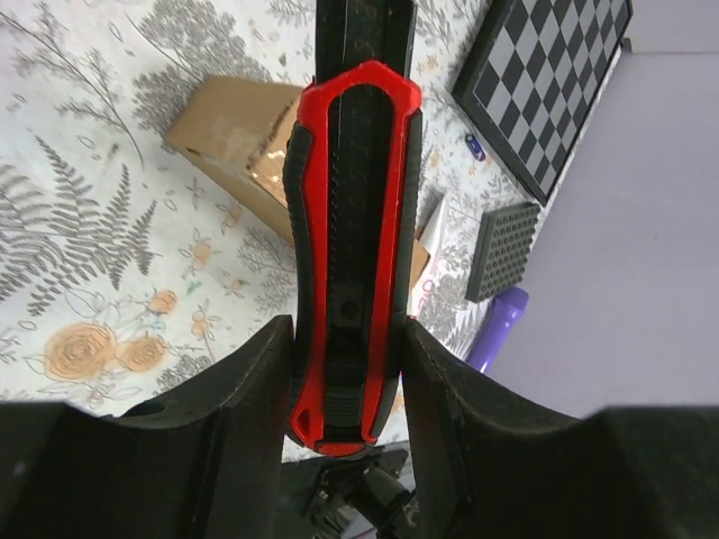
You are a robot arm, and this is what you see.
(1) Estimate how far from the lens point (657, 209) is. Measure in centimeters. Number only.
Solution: 68.7
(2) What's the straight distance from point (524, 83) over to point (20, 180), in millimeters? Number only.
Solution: 486
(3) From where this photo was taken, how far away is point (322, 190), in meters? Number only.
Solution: 0.105
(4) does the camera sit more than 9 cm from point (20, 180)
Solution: yes
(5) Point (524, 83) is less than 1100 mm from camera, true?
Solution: yes
